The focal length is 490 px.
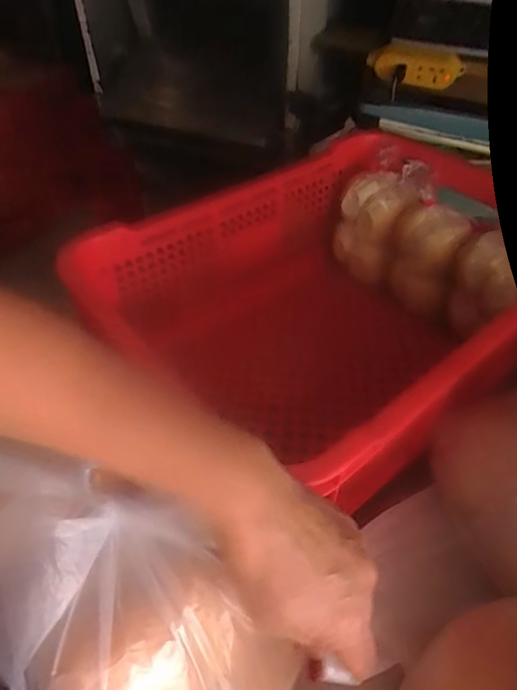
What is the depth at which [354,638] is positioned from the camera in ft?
0.801

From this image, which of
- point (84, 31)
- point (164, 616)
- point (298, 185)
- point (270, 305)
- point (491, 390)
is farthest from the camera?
point (84, 31)

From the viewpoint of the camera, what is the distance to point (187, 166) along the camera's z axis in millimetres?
1357

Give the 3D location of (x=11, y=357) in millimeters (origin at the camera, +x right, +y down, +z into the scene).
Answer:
(-118, 6, 234)

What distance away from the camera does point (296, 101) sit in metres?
1.009

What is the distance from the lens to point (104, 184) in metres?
1.631

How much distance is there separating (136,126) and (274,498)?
1.216 metres

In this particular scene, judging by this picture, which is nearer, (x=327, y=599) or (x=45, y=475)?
(x=327, y=599)

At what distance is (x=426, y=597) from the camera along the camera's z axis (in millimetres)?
379

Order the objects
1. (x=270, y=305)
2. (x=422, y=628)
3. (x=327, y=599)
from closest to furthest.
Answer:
(x=327, y=599)
(x=422, y=628)
(x=270, y=305)

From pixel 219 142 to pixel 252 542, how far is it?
3.874 feet

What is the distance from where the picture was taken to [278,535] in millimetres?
238

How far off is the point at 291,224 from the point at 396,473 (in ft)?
1.209

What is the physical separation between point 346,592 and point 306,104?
39.79 inches

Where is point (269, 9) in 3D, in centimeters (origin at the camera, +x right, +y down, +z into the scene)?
(2.8, -84.1, 122.7)

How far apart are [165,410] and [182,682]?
0.501ft

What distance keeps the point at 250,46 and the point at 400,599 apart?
139.6 cm

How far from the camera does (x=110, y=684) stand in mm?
251

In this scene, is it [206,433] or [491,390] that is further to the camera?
[491,390]

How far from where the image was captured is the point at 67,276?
0.500m

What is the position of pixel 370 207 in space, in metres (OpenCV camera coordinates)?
(0.152, -0.187, 0.664)

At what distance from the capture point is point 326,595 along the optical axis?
0.238m

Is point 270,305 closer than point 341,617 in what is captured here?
No
